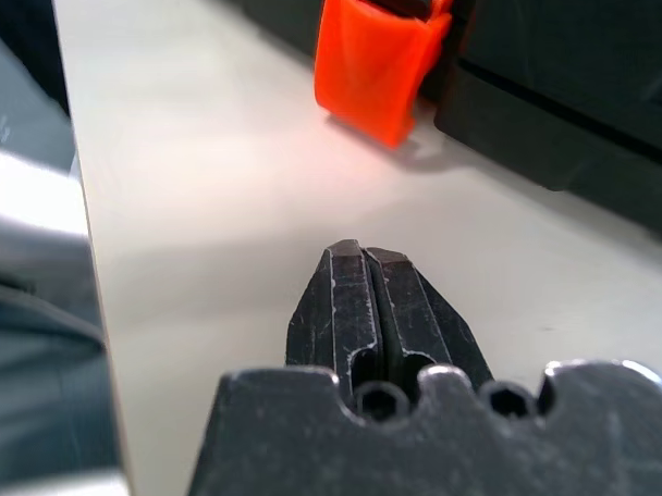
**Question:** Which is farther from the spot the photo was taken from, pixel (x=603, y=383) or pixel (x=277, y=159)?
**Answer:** Pixel (x=277, y=159).

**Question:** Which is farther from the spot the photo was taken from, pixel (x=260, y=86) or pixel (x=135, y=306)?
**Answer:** Pixel (x=260, y=86).

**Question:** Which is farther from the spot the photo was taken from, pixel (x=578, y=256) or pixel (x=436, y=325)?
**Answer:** Pixel (x=578, y=256).

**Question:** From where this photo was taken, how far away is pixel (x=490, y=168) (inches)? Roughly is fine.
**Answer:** 5 inches.

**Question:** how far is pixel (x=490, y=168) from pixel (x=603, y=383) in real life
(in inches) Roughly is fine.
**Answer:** 3 inches.

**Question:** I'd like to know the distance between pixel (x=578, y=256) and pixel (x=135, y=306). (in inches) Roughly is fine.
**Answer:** 4 inches.

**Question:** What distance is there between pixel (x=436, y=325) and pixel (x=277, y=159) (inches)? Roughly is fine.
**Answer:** 3 inches.

